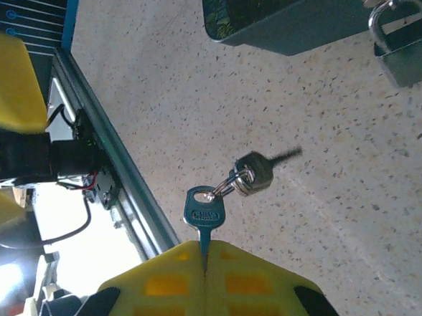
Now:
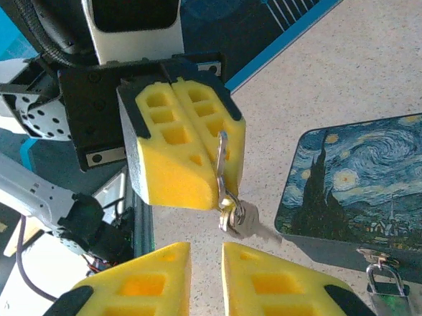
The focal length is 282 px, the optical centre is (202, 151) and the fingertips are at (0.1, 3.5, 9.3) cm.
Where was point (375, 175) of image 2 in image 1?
out of view
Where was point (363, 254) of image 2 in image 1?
out of view
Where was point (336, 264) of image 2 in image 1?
[320, 41]
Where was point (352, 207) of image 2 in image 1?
out of view
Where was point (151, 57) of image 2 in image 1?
out of view
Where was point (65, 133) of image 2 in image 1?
out of view
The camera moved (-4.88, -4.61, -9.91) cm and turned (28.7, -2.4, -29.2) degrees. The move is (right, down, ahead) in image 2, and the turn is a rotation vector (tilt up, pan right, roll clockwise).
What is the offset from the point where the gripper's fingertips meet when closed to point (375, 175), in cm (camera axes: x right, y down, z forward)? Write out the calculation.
In image 1: out of view, so can't triangulate
Depth: about 23.7 cm
Right of the camera: about 14.8 cm
Down from the camera: about 2.0 cm
From the fingertips = (right, down, depth) - fingertips = (14.8, 2.0, 23.7) - (0.1, 3.5, 9.3) = (14.7, -1.5, 14.4) cm
Between the fingers? no
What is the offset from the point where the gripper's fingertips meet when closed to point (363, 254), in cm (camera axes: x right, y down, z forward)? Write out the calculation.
In image 1: out of view, so can't triangulate
Depth: about 22.2 cm
Right of the camera: about 12.9 cm
Down from the camera: about 8.2 cm
From the fingertips = (right, down, depth) - fingertips = (12.9, 8.2, 22.2) - (0.1, 3.5, 9.3) = (12.8, 4.7, 12.9) cm
Between the fingers? no
